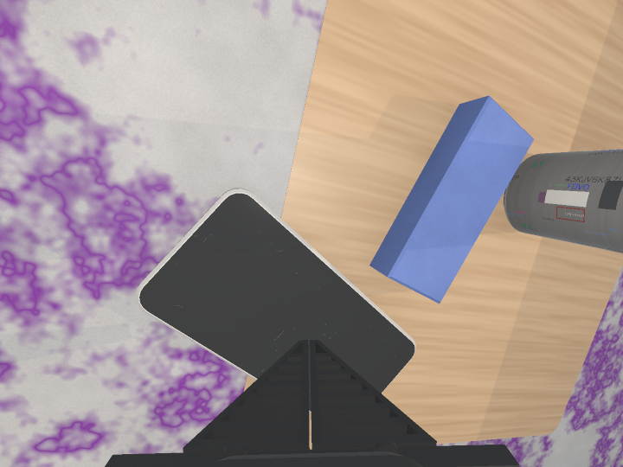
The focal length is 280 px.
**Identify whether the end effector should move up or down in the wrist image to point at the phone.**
up

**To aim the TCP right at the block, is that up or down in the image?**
up

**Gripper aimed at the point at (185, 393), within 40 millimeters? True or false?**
False.

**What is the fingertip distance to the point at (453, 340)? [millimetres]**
131

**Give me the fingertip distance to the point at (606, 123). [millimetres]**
258

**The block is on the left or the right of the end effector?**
right

